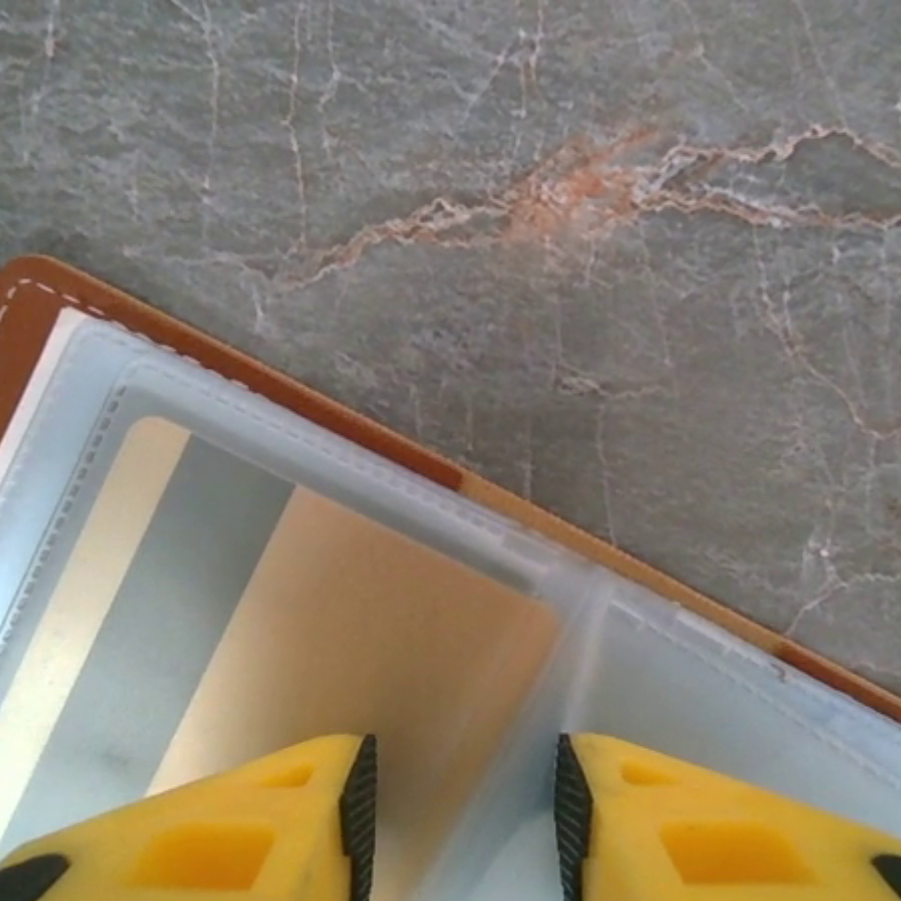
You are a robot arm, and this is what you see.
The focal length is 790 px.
Considering only up and down in the image, which one takes the gripper toward the tan card at 358,643? Up
if the tan card at 358,643 stays where it is, does the gripper have to go left to line up with it? (yes/no) Yes
